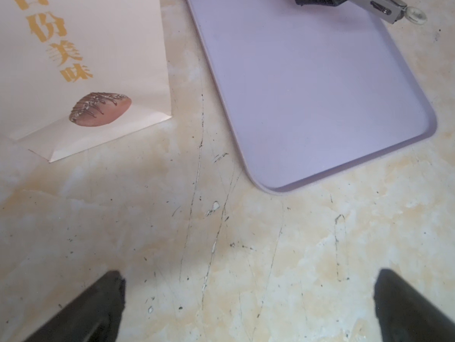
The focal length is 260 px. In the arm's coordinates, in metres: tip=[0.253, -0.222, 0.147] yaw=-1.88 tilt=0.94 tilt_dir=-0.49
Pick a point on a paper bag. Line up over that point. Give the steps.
Paper bag: pixel (14, 10)
Where the gripper would land: (207, 279)
Gap right in the picture ~ -0.104 m
Gap up in the picture ~ 0.100 m
Picture right, in the arm's axes = (cos(yaw), sin(yaw)) = (cos(-1.88), sin(-1.88)) = (-0.304, -0.953)
Picture up, in the arm's axes = (-sin(yaw), cos(yaw)) = (0.953, -0.304)
Move = gap right * picture right + gap up * picture up = -0.104 * (-0.304, -0.953) + 0.100 * (0.953, -0.304) = (0.127, 0.069) m
New position = tip + move = (0.253, -0.222) + (0.127, 0.069) = (0.380, -0.153) m
Distance to move = sqrt(0.127**2 + 0.069**2) = 0.145 m
Already lined up (within 0.02 m)? 0.145 >= 0.02, so no
